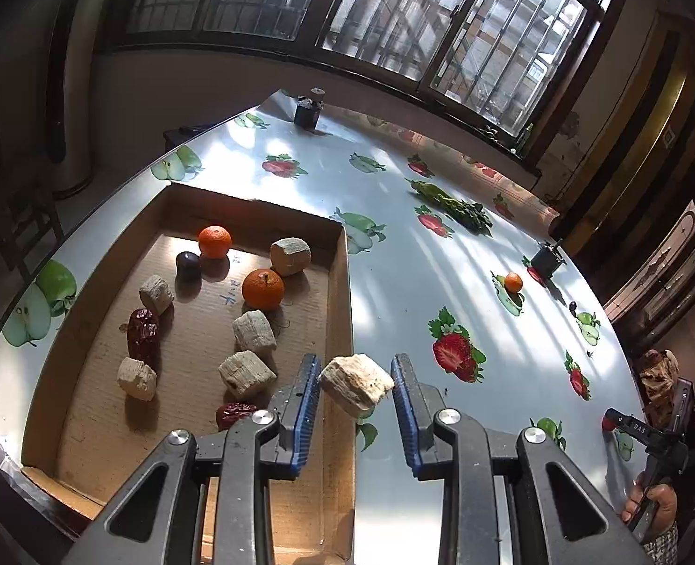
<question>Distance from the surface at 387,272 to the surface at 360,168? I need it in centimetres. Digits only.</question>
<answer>28.0</answer>
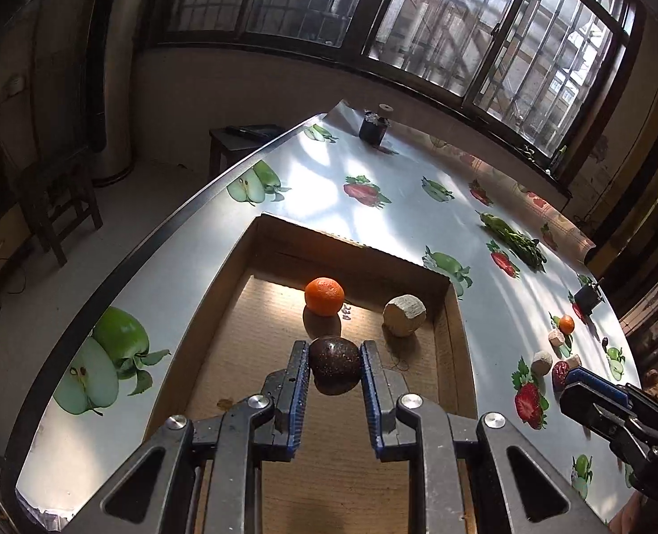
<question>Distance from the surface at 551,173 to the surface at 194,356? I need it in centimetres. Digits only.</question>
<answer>165.5</answer>
